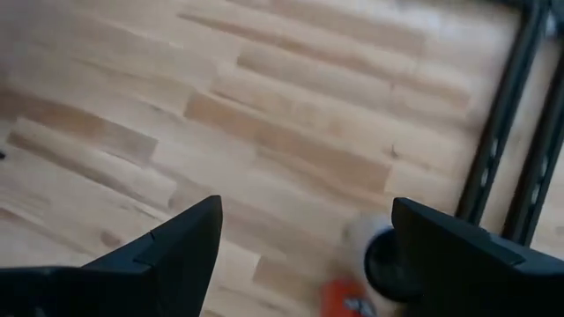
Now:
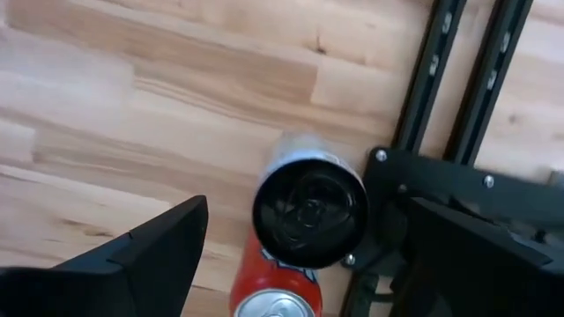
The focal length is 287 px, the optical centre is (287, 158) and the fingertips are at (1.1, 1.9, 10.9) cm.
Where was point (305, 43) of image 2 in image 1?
[383, 150]
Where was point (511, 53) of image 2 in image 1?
[549, 176]
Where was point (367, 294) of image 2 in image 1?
out of view
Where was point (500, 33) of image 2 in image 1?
[539, 157]
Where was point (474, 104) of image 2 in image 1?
[520, 211]
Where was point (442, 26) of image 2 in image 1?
[491, 149]
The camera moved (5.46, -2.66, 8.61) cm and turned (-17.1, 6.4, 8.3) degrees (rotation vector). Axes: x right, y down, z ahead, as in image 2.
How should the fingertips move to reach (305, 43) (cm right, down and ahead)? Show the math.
In image 1: (383, 150)
Lens distortion: small
Without the rotation = (383, 150) rotated by (17.1, -6.4, -8.3) degrees = (345, 50)
Disparity in x = 345 - 305 = 40 px
Pixels from centre = 345 - 287 = 58 px
Depth = (focal length · move right - pixels from centre · move ahead) / disparity = (287 · 5.46 - 58 · 8.61) / 40 = (1567.02 - 499.38) / 40 = 1067.64 / 40 = 26.7 cm
Right of the camera = (x - centre x) · depth / focal length = (305 - 287) · 26.7 / 287 = 1.7 cm
Down from the camera = (y - centre y) · depth / focal length = (43 - 158) · 26.7 / 287 = -10.7 cm
From the fingertips = (right, down, depth) - fingertips = (1.7, -10.7, 26.7) - (1.1, 1.9, 10.9) = (0.6, -12.6, 15.8) cm
Is that point where the fingertips would close? no
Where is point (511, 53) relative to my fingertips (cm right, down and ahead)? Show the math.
In image 1: (549, 176)
Lens distortion: small, but there's too little parallax to triangulate reliably
Estimated depth ≈ 25.0 cm
Right of the camera ≈ 19.8 cm
Down from the camera ≈ -9.3 cm
From the fingertips = (right, down, depth) - fingertips = (19.8, -9.3, 25.0) - (1.1, 1.9, 10.9) = (18.7, -11.2, 14.1) cm
Is that point where the fingertips would close? no
